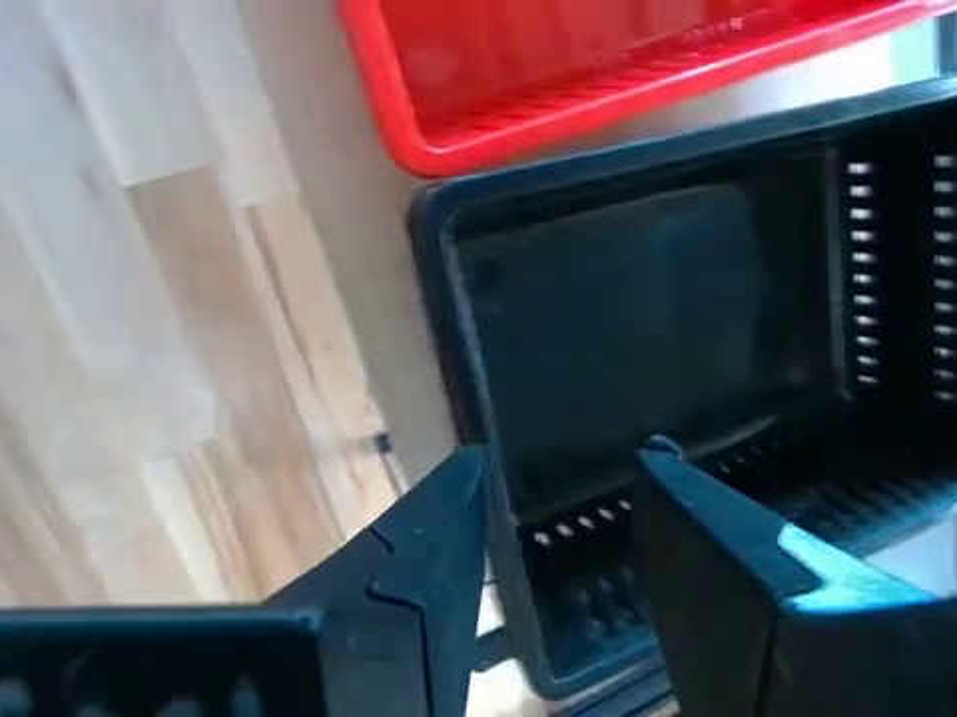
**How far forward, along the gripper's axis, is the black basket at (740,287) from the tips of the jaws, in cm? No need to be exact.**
The black basket at (740,287): 23 cm.

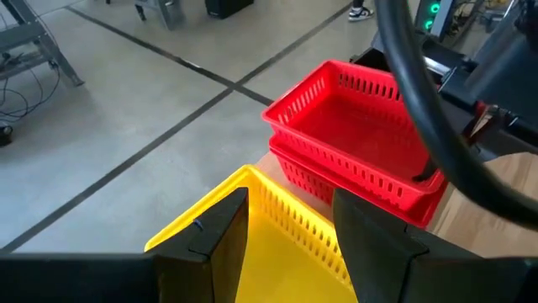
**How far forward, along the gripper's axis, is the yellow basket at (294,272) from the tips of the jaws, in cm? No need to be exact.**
The yellow basket at (294,272): 10 cm.

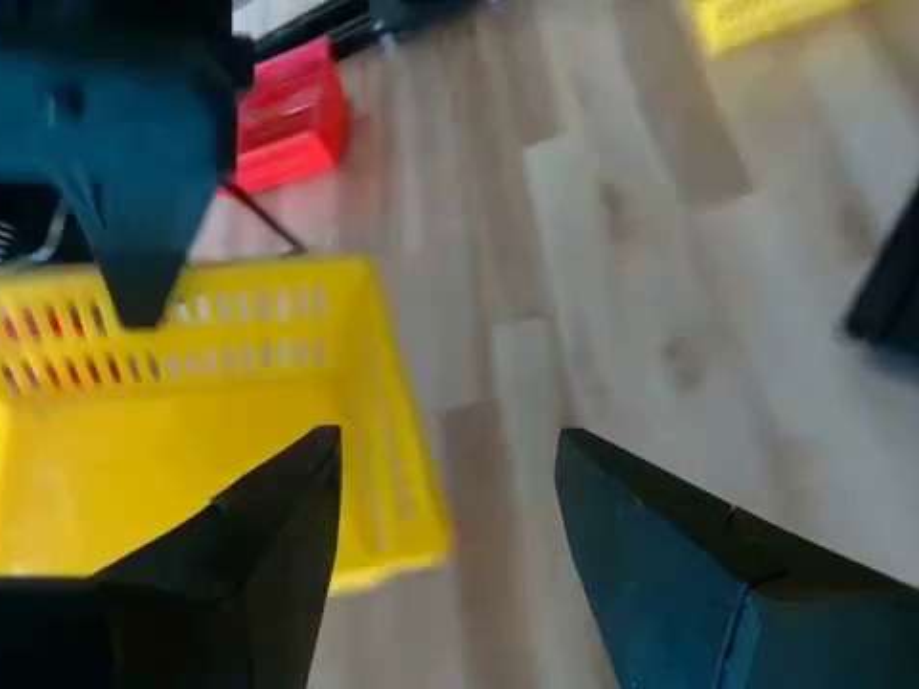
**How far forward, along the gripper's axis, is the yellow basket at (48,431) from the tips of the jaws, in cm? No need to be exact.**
The yellow basket at (48,431): 13 cm.

